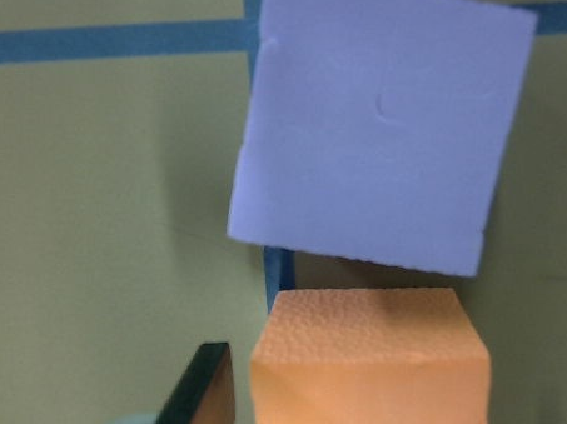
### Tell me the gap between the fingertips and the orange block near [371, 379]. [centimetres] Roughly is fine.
2 cm

